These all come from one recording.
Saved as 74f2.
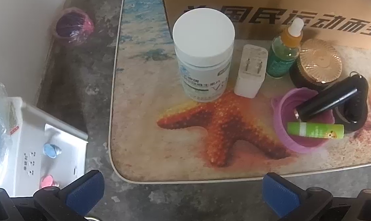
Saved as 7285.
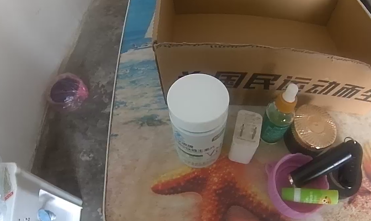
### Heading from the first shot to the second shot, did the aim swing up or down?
Up

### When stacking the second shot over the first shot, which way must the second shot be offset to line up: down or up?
Up

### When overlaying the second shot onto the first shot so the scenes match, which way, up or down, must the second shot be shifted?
Up

